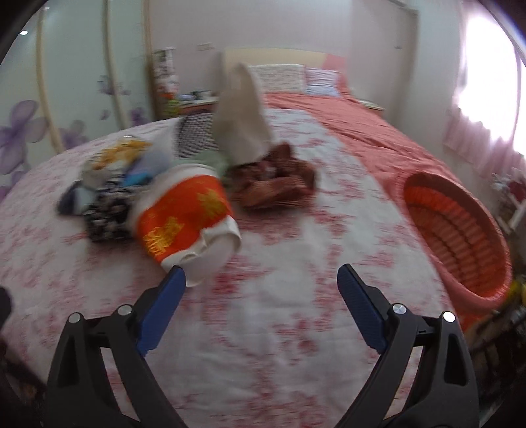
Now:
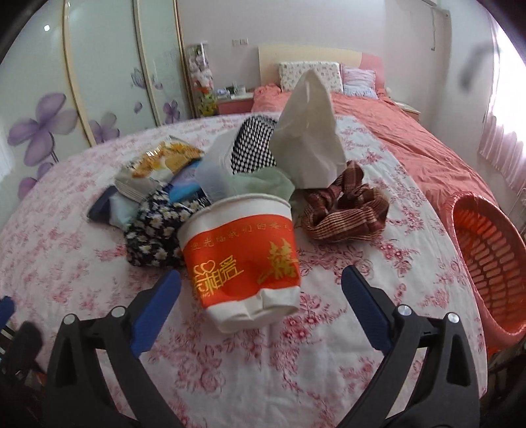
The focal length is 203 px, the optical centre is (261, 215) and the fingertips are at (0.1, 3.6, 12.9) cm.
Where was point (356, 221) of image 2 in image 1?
[281, 187]
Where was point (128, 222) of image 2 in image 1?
[86, 206]
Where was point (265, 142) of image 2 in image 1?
[208, 132]
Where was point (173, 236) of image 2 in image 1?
[124, 213]
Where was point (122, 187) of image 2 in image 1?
[84, 179]
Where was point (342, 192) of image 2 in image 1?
[274, 166]
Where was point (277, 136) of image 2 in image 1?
[214, 123]
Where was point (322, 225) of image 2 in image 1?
[249, 191]
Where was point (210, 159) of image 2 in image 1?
[159, 149]
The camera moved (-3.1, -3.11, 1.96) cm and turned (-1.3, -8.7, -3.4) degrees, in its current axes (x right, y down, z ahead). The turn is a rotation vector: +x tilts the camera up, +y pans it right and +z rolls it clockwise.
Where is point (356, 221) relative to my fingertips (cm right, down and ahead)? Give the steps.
Match in image 1: (281, 187)
Lens distortion: too large to triangulate
Estimated depth ≈ 15.0 cm
Right of the camera ≈ 7.5 cm
Down from the camera ≈ 0.5 cm
Offset = (right, down, depth) - fingertips = (7.5, 0.5, 15.0) - (0.1, 3.6, 12.9) = (7.4, -3.1, 2.1) cm
Would closing now pinch that exact spot? no
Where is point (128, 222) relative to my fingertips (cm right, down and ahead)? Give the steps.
Match in image 1: (86, 206)
Lens distortion: too large to triangulate
Estimated depth ≈ 18.7 cm
Right of the camera ≈ -14.7 cm
Down from the camera ≈ 0.8 cm
Offset = (right, down, depth) - fingertips = (-14.7, 0.8, 18.7) - (0.1, 3.6, 12.9) = (-14.8, -2.8, 5.8) cm
Would closing now pinch that exact spot? no
